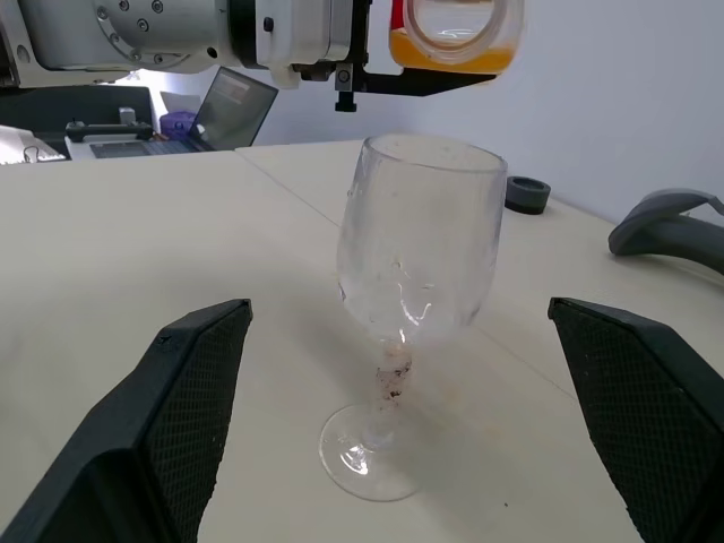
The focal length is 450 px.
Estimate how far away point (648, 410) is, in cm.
7.0
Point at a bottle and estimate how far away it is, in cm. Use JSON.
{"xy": [460, 36], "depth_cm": 18.7}
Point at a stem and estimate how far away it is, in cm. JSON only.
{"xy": [390, 378], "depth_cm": 22.4}
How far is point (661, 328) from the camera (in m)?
0.08
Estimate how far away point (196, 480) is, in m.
0.07
